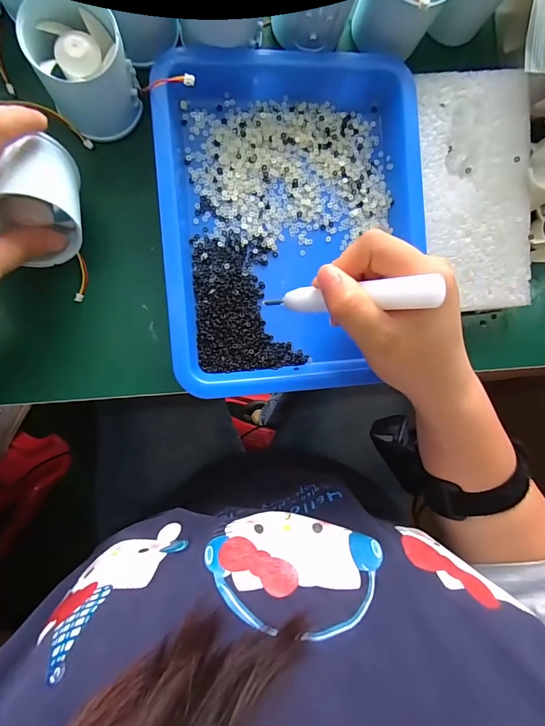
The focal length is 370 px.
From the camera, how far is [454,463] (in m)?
0.234

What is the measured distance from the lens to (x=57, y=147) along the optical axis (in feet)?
0.683

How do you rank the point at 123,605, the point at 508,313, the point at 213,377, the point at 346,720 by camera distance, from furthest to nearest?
the point at 508,313 > the point at 213,377 > the point at 123,605 > the point at 346,720

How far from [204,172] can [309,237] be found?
85 mm

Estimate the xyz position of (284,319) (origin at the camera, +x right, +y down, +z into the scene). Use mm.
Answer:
(9, -31, 263)

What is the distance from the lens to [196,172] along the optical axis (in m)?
0.253

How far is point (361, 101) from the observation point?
10.48 inches

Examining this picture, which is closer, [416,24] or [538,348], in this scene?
[416,24]

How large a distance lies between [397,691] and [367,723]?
0.017 meters

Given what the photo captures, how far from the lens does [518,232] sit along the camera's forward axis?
0.263 metres

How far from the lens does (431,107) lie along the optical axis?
10.05 inches

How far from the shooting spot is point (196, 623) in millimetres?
163

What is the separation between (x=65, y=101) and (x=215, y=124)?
92 millimetres

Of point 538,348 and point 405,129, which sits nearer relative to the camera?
point 405,129

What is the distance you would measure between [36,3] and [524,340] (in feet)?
1.265

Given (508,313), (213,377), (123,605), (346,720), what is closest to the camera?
(346,720)

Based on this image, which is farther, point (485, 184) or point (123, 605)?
point (485, 184)

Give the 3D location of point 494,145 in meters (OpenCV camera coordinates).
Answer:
(0.156, -0.153, 0.259)

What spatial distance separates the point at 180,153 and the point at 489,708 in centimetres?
33.2

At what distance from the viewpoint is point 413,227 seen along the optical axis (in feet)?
0.833

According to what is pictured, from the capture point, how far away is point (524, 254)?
0.265 m

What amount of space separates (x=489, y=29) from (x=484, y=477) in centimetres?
33.4

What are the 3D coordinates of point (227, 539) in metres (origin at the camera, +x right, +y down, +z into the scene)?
(-0.025, 0.100, 0.207)
